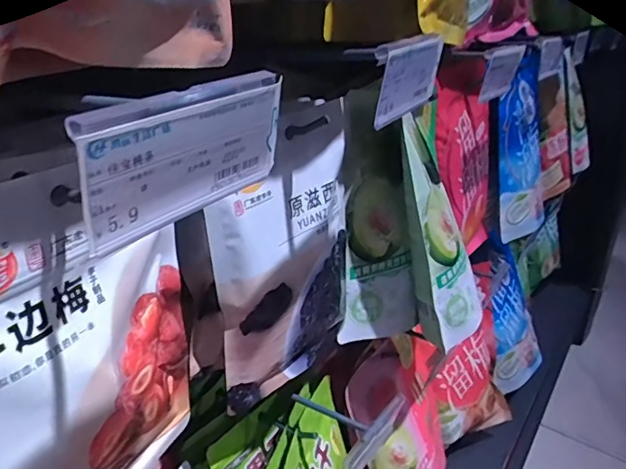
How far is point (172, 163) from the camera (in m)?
0.167
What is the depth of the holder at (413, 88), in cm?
29.7
